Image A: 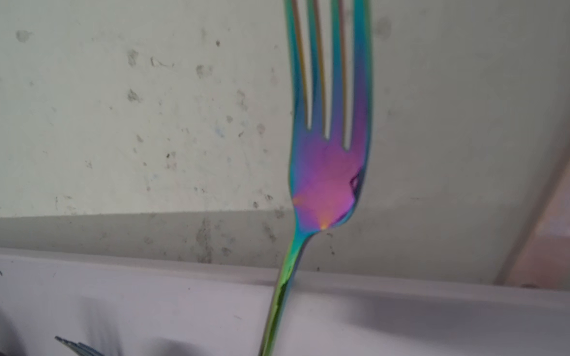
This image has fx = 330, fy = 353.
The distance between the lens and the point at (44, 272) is 6.3 in.
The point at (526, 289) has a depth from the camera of 3.7 in.
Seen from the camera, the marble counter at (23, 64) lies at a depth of 5.7 in.
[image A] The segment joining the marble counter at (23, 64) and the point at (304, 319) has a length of 6.2 in.
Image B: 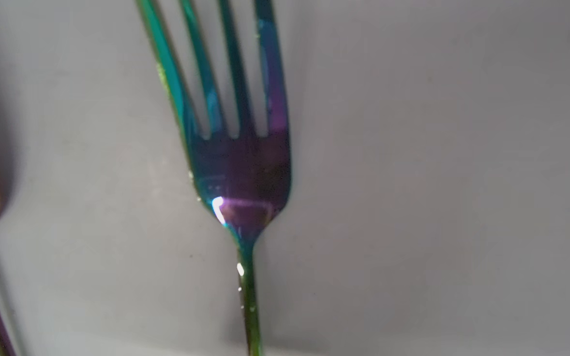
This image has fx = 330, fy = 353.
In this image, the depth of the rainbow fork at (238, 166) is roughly 2.9 in.
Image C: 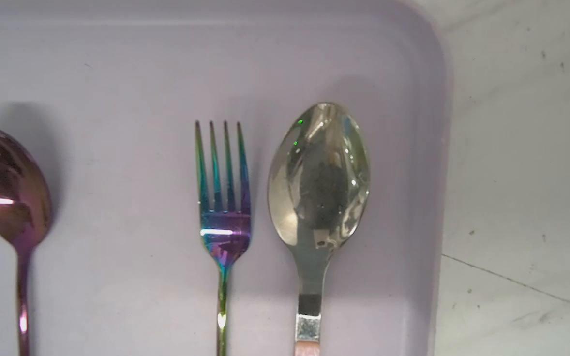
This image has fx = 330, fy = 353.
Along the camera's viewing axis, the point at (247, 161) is 5.7 in out.
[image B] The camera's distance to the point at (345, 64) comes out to 2.7 in.
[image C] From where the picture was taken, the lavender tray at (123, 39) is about 5.6 in away.
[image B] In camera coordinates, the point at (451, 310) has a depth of 3.5 in.
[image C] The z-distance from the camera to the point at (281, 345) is 5.8 in.
